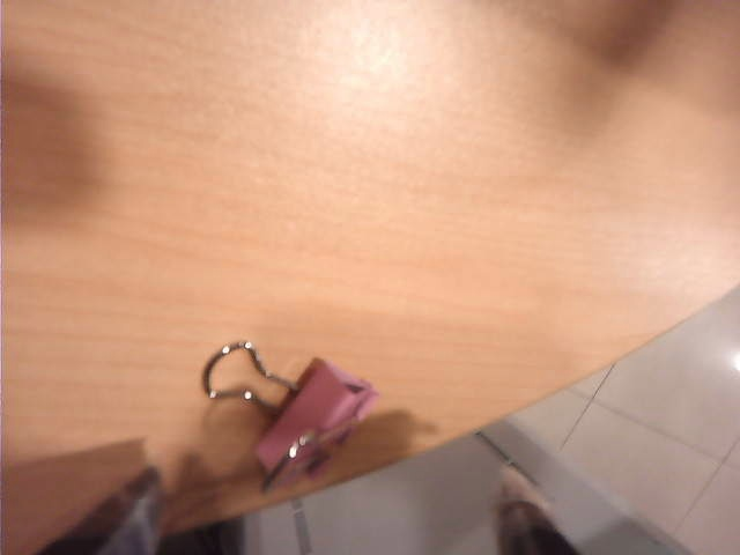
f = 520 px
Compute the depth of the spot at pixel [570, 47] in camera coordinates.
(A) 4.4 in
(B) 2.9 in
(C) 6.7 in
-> A
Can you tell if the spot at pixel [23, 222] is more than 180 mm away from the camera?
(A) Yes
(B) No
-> B
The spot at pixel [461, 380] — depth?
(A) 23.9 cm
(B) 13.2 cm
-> B
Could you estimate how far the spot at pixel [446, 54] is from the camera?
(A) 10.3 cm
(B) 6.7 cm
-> A
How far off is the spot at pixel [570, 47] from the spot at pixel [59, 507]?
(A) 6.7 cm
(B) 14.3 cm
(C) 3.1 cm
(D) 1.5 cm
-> B
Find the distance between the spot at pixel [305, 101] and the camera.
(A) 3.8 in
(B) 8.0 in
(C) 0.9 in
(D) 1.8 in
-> A
